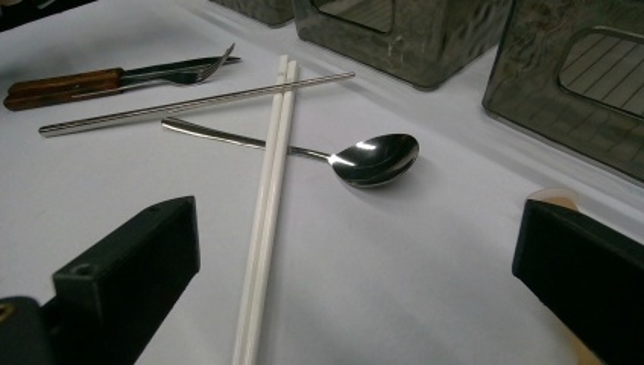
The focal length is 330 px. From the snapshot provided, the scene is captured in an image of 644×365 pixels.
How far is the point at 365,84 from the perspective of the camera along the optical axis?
0.241 metres

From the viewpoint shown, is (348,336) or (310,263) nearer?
(348,336)

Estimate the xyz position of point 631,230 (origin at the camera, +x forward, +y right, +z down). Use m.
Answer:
(0.142, 0.134, 0.021)

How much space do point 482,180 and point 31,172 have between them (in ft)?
0.953

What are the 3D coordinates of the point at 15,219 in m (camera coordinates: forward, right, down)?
(0.199, -0.186, 0.022)

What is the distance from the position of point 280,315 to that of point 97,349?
9.0 centimetres

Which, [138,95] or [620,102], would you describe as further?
[138,95]

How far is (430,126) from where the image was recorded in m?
0.202

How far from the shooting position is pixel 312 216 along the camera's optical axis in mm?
170

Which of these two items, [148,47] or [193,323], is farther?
[148,47]

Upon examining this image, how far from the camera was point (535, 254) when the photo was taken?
7.6 cm

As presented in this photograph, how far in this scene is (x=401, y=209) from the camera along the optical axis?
0.166 metres

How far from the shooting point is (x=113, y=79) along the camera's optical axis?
27.9 centimetres

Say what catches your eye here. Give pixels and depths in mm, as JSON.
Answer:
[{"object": "steel spoon", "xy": [375, 160], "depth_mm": 170}]

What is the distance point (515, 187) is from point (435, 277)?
66 millimetres

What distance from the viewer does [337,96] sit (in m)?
0.236

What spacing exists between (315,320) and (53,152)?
233 mm

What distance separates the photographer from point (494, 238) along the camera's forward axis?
148 mm
